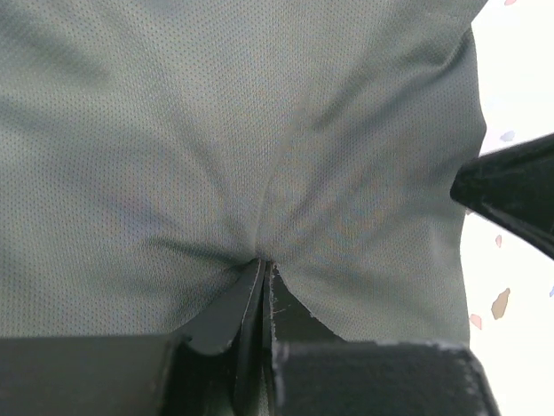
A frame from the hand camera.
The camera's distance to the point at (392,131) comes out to 14.8 cm.
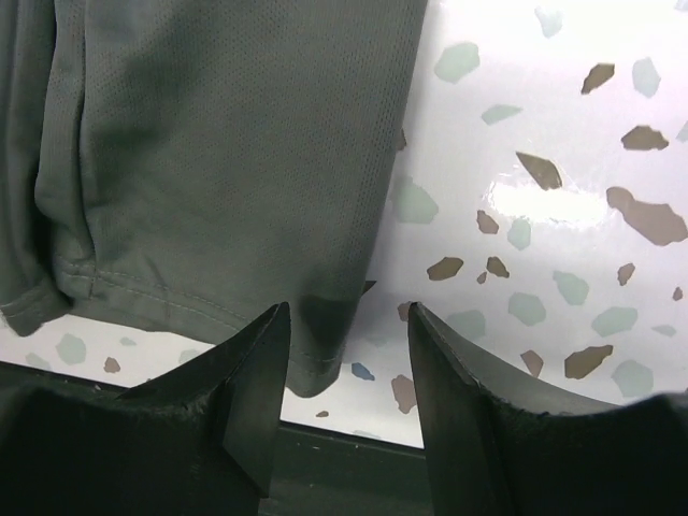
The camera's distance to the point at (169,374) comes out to 8.6 cm.
